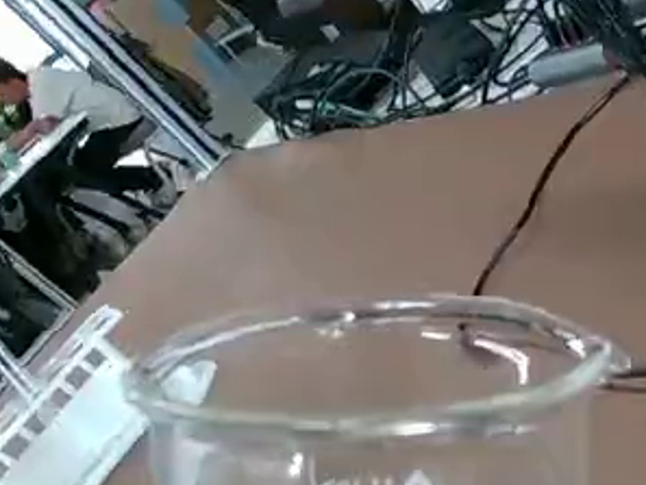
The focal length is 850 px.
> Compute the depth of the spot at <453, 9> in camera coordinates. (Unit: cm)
The depth is 109.1 cm.
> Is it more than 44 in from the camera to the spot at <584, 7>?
no
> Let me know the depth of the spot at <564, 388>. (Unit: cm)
The depth is 9.9 cm.
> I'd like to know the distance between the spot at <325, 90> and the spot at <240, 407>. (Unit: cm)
100.9 cm or so.
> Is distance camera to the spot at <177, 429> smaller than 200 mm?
yes
